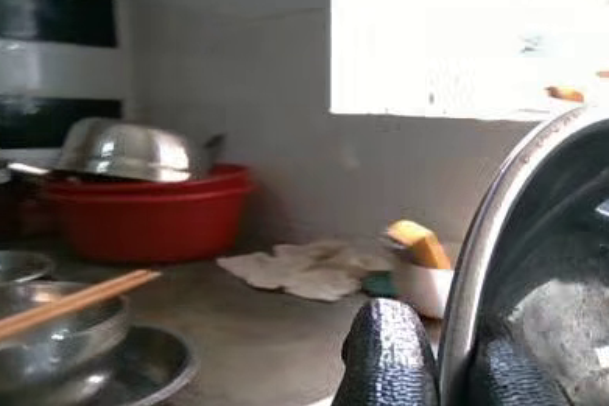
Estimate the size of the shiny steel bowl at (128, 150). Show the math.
Physical size: about 18.3 cm
Edges: (66, 142), (211, 162)
Apparent size = sqrt((211 - 66)^2 + (162 - 142)^2) = 146 px
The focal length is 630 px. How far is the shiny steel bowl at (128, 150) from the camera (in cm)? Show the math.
Depth = focal length * physical size / apparent size = 630 * 18.3 / 146 = 79.0 cm
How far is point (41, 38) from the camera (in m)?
1.068
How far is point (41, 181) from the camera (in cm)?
77.6
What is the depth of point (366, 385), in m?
0.072
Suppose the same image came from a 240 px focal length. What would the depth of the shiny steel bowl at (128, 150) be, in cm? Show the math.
Depth = focal length * physical size / apparent size = 240 * 18.3 / 146 = 30.1 cm
